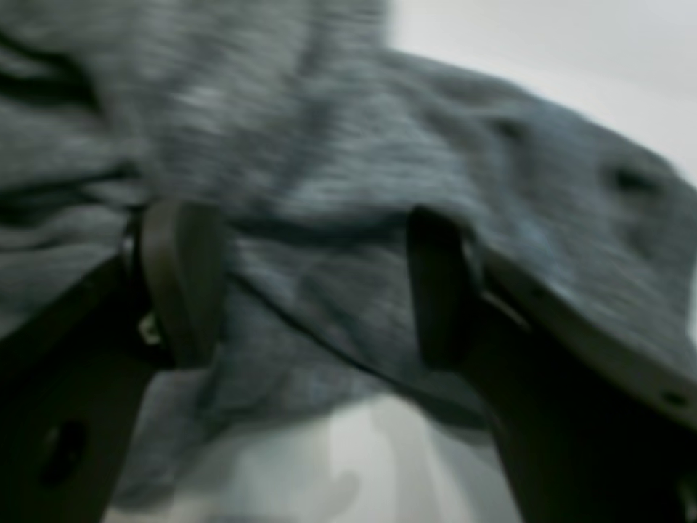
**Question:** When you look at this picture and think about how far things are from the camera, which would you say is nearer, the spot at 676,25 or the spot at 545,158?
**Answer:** It's the spot at 545,158.

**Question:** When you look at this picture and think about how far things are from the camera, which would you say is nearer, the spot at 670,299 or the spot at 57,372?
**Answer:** It's the spot at 57,372.

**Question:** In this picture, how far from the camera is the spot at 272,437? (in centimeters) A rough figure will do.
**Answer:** I'd say 13 cm.

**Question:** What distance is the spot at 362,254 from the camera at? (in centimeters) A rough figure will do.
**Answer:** 13 cm or so.

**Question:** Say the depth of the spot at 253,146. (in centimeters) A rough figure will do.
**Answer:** About 12 cm from the camera.

